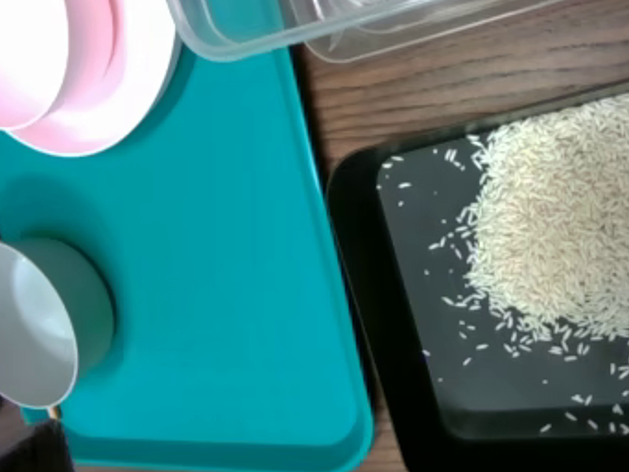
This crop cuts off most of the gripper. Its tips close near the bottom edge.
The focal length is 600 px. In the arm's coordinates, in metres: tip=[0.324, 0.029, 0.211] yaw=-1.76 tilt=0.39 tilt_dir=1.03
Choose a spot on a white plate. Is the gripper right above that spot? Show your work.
White plate: at (78, 129)
Where the gripper would land: (518, 185)
Offset right in the picture ~ -0.262 m
Offset up in the picture ~ 0.015 m
Picture right, in the arm's axes = (cos(yaw), sin(yaw)) = (cos(-1.76), sin(-1.76)) = (-0.188, -0.982)
Picture up, in the arm's axes = (-sin(yaw), cos(yaw)) = (0.982, -0.188)
Move = offset right * picture right + offset up * picture up = -0.262 * (-0.188, -0.982) + 0.015 * (0.982, -0.188) = (0.064, 0.254) m
New position = tip + move = (0.324, 0.029) + (0.064, 0.254) = (0.388, 0.283) m
Length of the move = sqrt(0.064**2 + 0.254**2) = 0.262 m
Lined up (within 0.02 m)? 0.262 >= 0.02, so no
